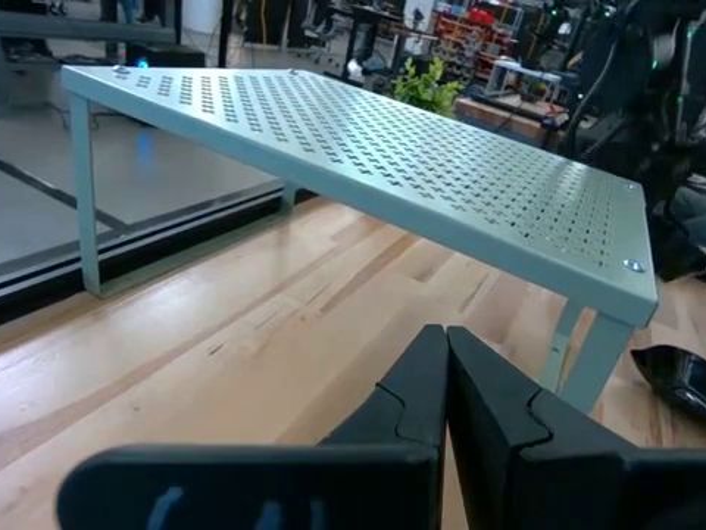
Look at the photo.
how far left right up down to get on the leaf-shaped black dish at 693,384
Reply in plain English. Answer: Needs 22.8 centimetres to the right and 17.1 centimetres down to point at the leaf-shaped black dish at 693,384.
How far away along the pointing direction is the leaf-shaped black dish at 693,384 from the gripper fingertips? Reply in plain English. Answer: 24.3 centimetres along the approach axis.
